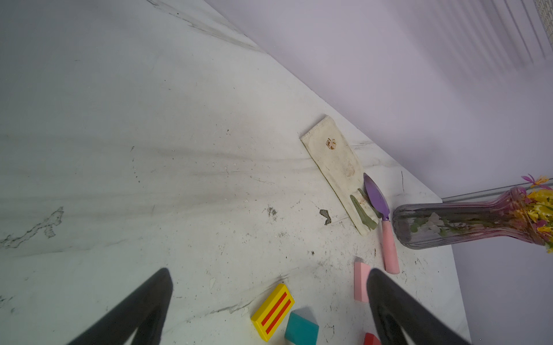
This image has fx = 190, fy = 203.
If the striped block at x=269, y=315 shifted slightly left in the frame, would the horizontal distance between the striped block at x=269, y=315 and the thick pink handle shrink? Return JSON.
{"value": "no"}

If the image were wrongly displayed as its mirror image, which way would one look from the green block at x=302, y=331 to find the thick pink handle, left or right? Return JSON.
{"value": "left"}

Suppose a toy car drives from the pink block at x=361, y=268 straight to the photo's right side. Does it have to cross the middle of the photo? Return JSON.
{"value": "no"}

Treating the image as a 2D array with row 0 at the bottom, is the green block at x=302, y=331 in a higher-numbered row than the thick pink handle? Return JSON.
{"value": "no"}

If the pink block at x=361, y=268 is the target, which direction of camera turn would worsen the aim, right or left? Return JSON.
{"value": "left"}

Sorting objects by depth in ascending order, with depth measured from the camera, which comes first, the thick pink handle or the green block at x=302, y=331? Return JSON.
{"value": "the green block"}

